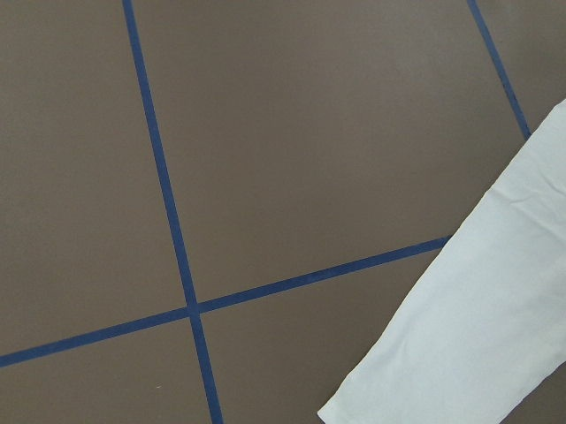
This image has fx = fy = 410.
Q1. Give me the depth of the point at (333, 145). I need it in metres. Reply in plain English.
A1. The point at (333, 145) sits 0.444 m from the camera.

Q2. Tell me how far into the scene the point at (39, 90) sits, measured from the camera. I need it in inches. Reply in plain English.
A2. Seen from the camera, the point at (39, 90) lies at a depth of 17.1 in.

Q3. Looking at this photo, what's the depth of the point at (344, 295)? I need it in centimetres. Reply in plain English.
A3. The point at (344, 295) sits 41.0 cm from the camera.

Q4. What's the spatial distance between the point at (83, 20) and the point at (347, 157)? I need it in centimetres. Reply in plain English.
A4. A straight line from the point at (83, 20) to the point at (347, 157) would be 33.0 cm long.

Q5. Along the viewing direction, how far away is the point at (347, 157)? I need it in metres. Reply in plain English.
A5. In this image, the depth of the point at (347, 157) is roughly 0.442 m.

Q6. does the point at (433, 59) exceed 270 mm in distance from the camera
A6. yes

